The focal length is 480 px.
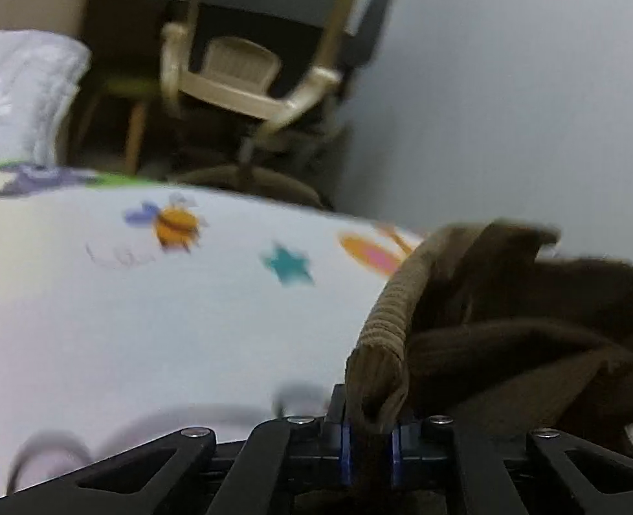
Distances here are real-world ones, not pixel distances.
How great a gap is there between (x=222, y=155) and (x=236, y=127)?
0.380 m

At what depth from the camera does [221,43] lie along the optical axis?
1.141m

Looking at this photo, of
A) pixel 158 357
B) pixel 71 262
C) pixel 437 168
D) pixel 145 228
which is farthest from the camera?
pixel 437 168

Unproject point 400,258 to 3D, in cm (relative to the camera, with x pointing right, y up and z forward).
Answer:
(7.8, -0.1, 45.1)

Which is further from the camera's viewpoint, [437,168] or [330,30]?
[437,168]

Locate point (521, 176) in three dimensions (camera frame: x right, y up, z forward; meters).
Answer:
(0.453, 0.186, 1.012)

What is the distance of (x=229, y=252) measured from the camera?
386 mm

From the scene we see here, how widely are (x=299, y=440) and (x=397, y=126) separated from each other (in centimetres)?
141.0

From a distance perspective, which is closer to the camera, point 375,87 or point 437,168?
point 437,168

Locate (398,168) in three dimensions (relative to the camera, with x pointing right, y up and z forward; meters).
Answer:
(0.239, 0.264, 1.417)

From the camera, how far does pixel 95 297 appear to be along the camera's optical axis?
30.0 centimetres

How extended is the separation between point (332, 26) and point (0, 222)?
3.042 ft

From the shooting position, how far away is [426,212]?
130.5 cm

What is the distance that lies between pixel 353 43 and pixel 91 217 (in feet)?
2.824

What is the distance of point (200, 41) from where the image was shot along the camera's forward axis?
3.816ft

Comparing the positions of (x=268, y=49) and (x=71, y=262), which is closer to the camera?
(x=71, y=262)

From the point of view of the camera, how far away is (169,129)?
1.679 meters

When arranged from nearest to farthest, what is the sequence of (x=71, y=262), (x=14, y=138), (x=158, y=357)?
(x=158, y=357) < (x=71, y=262) < (x=14, y=138)

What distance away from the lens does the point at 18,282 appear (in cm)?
28.7

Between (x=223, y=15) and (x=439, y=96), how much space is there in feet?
2.057

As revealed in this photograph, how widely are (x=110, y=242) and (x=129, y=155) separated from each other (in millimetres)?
1283

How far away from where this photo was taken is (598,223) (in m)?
0.838

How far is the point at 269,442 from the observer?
9.1 centimetres
